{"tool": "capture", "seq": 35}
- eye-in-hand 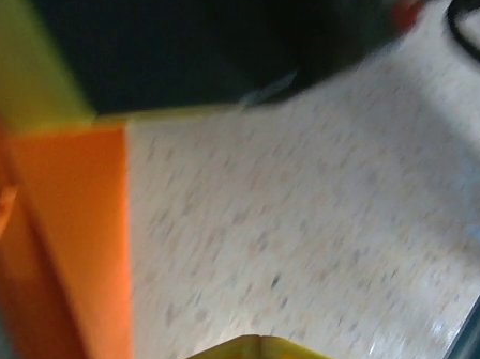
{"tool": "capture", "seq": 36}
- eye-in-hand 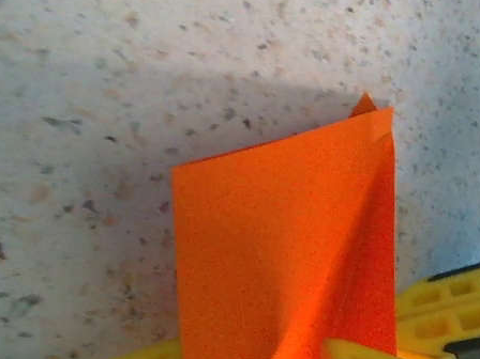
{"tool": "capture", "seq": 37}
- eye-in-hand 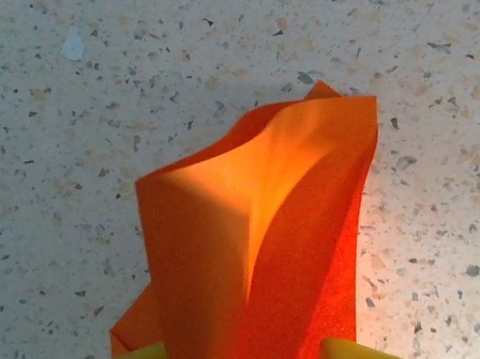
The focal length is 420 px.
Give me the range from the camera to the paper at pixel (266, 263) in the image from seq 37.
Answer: 3.7 inches
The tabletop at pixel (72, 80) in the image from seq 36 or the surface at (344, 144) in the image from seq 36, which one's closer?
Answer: The tabletop at pixel (72, 80) in the image from seq 36
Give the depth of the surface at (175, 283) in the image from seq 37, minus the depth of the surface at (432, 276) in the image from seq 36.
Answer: -3.6 inches
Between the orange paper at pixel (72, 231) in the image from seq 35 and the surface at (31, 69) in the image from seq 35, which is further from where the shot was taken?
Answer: The orange paper at pixel (72, 231) in the image from seq 35
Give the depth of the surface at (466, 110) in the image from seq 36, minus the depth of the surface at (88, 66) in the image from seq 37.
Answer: 1.1 inches
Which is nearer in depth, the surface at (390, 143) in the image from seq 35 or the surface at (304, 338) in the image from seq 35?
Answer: The surface at (304, 338) in the image from seq 35
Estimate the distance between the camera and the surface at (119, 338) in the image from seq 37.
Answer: 4.8 inches
